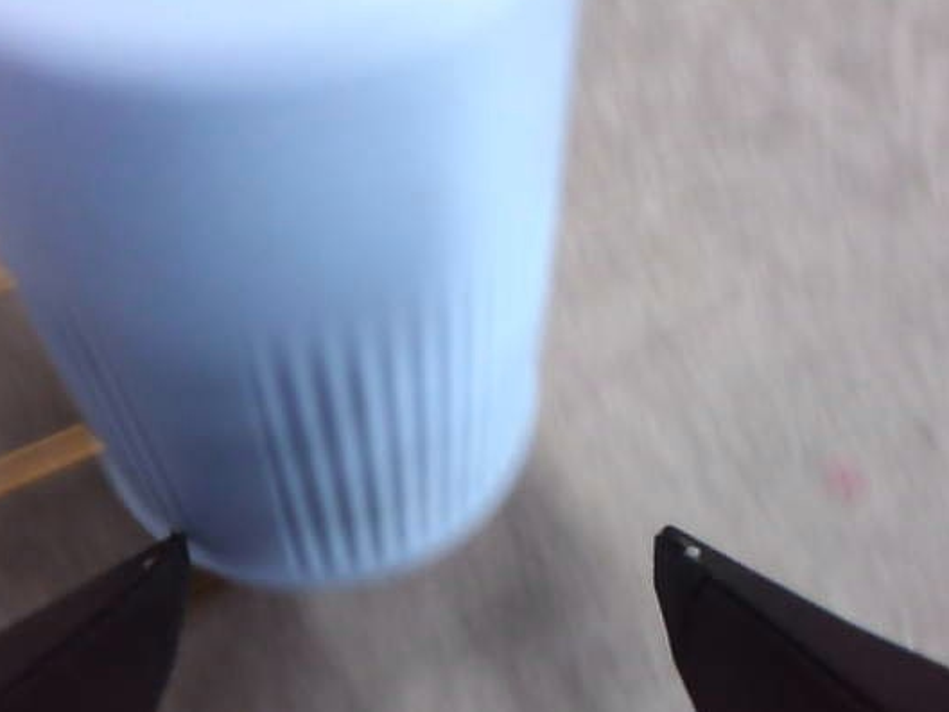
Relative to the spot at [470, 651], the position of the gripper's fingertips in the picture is higher.
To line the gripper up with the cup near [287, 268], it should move 0.6 inches to the left and 2.1 inches up.
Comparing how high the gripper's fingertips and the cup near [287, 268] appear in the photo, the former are lower.
